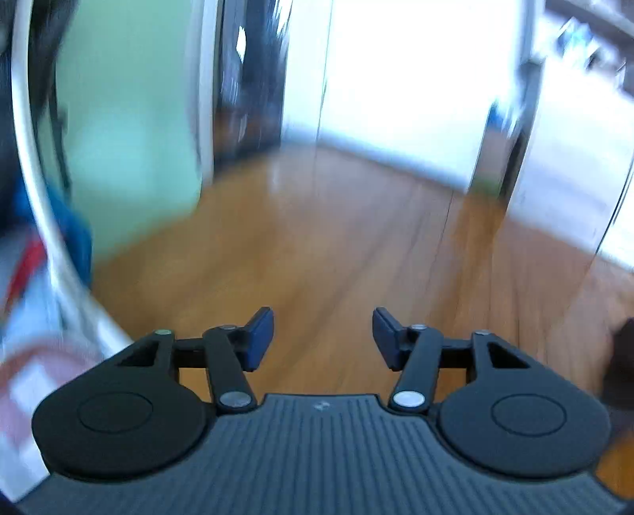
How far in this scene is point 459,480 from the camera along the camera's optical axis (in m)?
0.040

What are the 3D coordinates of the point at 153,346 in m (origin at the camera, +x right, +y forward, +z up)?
(-0.058, 0.085, -0.029)

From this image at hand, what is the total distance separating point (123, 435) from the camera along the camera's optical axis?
0.044m

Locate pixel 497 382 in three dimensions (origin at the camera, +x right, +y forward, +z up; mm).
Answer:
(46, 64, -33)

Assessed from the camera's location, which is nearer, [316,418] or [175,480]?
[175,480]

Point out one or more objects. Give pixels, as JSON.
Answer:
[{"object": "brown knit sweater", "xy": [620, 365]}, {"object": "red-and-white checked blanket", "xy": [24, 380]}, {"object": "white metal rail", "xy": [36, 190]}, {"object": "green panel", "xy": [131, 139]}]

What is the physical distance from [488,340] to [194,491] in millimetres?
95

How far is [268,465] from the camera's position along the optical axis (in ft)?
0.149

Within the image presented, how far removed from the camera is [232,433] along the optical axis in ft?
0.173

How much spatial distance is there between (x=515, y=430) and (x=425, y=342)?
0.153 ft

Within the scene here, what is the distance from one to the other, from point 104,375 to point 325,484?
0.213 ft

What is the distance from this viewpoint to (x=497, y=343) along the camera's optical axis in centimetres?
8.5

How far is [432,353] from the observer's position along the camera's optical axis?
8.5cm

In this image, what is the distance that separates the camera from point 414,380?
7.2 cm

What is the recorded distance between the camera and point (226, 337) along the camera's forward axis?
0.095m

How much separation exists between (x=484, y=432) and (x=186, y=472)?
6.1 cm
